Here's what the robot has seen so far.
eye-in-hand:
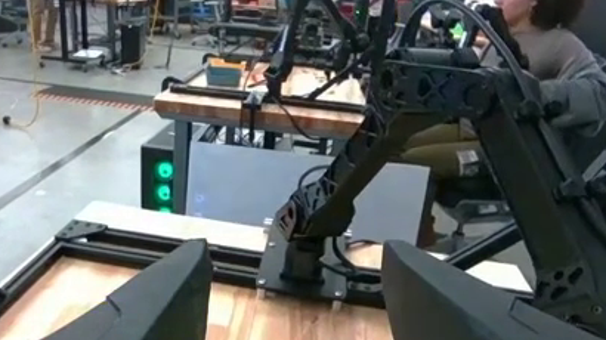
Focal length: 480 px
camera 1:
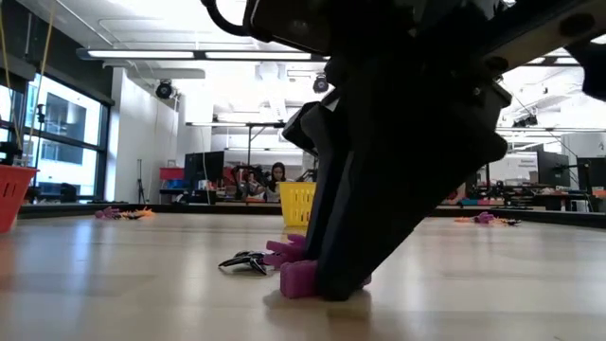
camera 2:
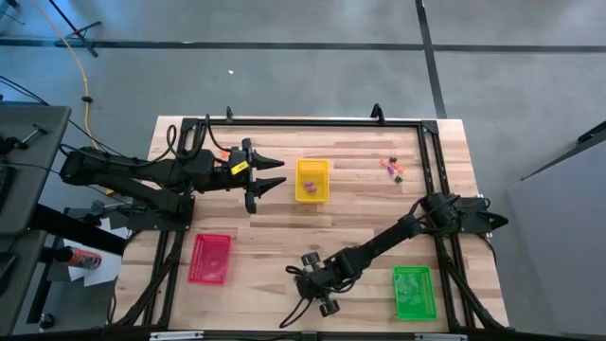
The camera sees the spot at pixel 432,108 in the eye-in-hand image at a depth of 16.0 inches.
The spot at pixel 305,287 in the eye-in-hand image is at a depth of 26.4 inches.
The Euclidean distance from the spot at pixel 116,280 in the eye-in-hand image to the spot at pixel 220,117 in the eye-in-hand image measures 42.4 inches.
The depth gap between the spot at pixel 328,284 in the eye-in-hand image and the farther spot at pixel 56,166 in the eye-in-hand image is 92.2 inches.
